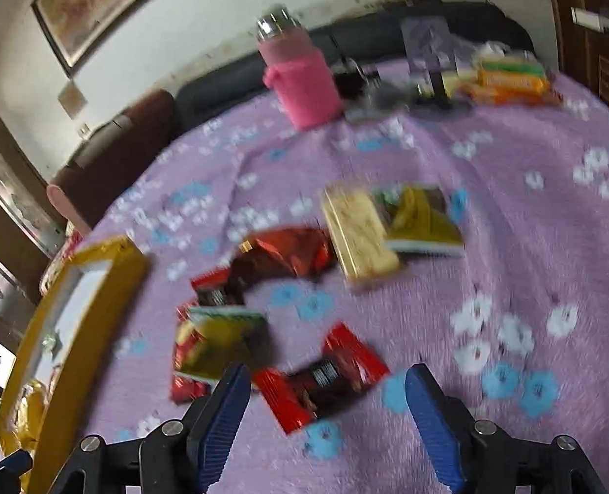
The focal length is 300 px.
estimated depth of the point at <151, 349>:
23 cm
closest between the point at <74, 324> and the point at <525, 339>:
the point at <525, 339>
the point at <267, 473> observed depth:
13 cm
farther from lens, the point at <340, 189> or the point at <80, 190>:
the point at <80, 190>
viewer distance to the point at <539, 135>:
21 cm
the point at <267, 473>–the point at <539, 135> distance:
35 cm
